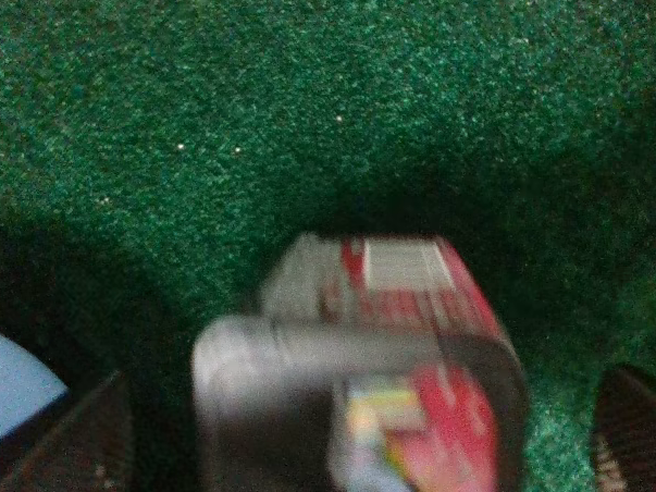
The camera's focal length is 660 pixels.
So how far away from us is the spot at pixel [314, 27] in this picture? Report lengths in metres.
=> Its depth is about 0.153m.
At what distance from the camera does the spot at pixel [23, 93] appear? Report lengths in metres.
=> Maybe 0.159m.
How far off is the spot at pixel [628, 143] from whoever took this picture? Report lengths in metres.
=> Maybe 0.154m.
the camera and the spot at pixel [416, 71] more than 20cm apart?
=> no
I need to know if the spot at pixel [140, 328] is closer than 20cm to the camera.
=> yes
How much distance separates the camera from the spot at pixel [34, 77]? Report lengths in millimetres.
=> It's roughly 158mm from the lens.
